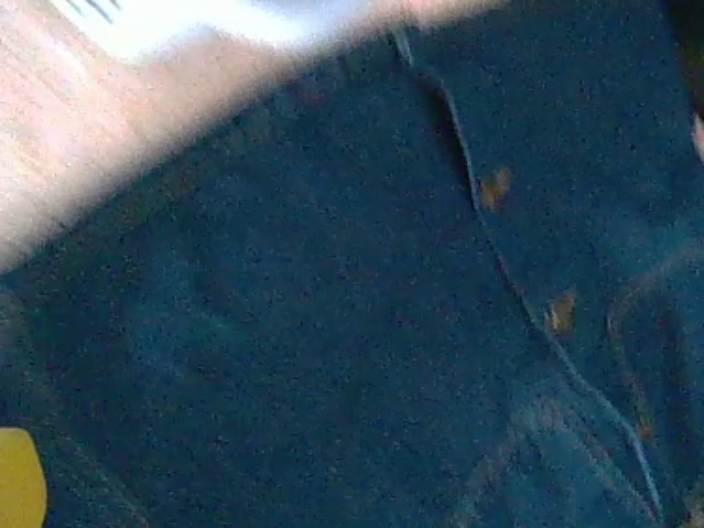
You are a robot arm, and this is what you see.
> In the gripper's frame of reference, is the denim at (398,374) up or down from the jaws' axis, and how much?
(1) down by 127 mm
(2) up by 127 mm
1
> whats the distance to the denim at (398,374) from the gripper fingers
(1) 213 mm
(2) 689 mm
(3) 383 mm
1
